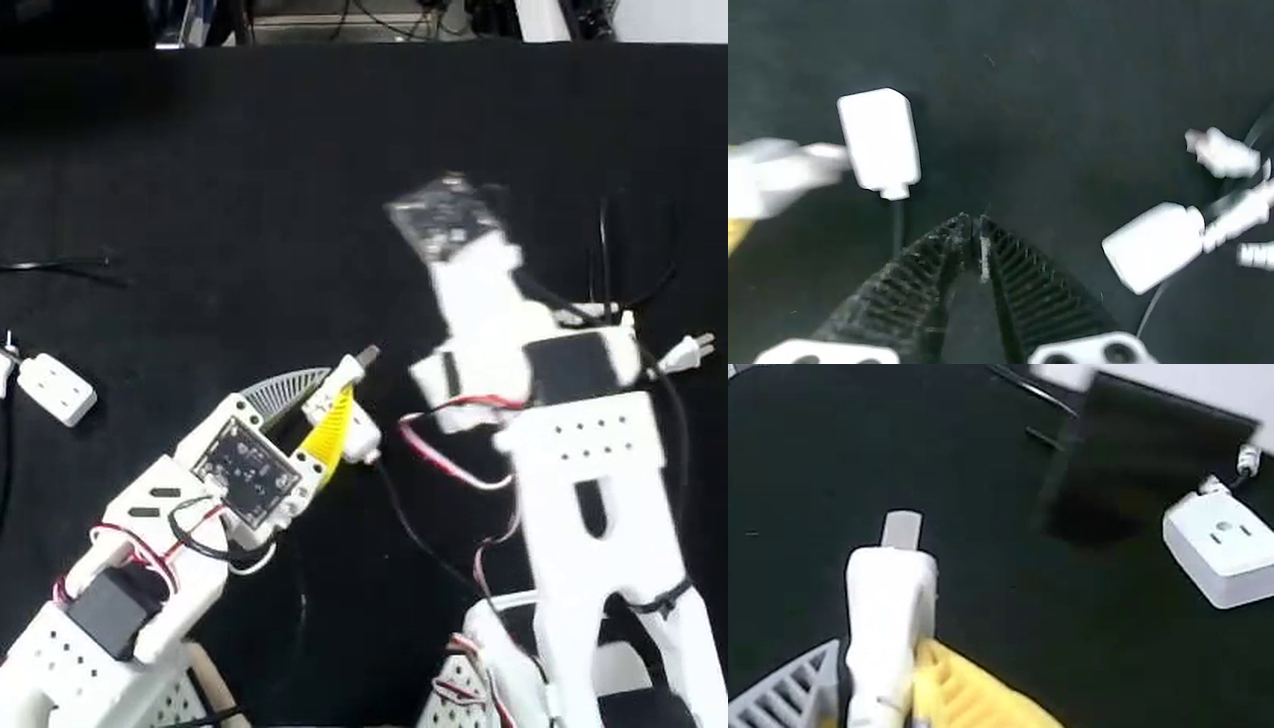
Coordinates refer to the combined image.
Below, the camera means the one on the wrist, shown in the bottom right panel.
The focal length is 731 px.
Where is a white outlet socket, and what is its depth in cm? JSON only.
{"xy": [1228, 553], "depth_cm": 28.1}
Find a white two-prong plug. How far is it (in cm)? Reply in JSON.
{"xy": [885, 622], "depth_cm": 11.6}
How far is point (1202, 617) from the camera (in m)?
0.289
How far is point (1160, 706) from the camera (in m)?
0.261
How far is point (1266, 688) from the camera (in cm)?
25.9
